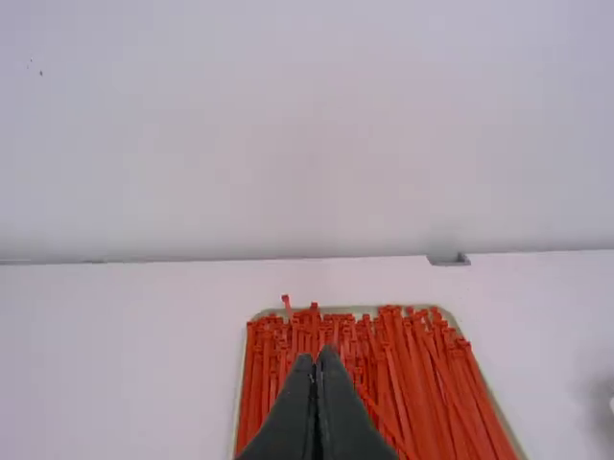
Camera-to-point 165,24 range, in millimeters? Answer: about 454 mm
the depth at point 189,48, in millimeters? Answer: about 468 mm
Tell me if point 288,294 is nearer to the camera than 1000 mm. Reply YES or NO. Answer: YES
What's the range from the camera to point 596,282, in millimeters? Answer: about 561 mm
